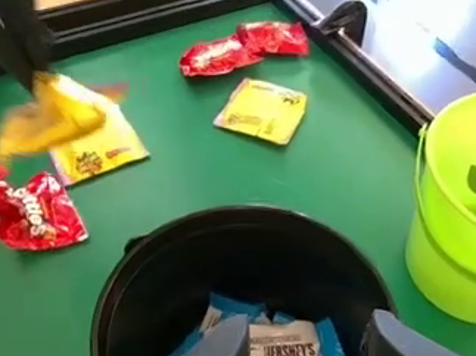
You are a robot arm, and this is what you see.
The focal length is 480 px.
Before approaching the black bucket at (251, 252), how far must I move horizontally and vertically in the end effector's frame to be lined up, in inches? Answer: 0.9 inches left and 1.9 inches down
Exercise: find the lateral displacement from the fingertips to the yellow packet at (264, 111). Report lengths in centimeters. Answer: 1.6 centimeters left
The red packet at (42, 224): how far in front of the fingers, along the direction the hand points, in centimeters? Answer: 26.5 centimeters
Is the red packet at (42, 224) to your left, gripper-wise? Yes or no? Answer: Yes
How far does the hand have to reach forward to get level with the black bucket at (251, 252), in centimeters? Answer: 18.0 centimeters
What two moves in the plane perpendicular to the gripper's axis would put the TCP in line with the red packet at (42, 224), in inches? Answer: 7.5 inches left and 2.2 inches down
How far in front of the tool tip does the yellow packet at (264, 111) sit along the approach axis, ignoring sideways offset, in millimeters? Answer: 403 millimeters
